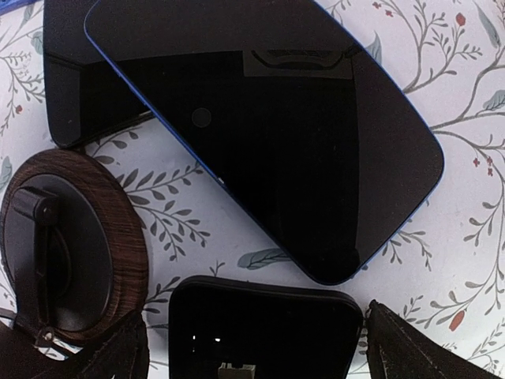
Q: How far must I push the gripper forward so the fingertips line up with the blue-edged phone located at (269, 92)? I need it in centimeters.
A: 2.5 cm
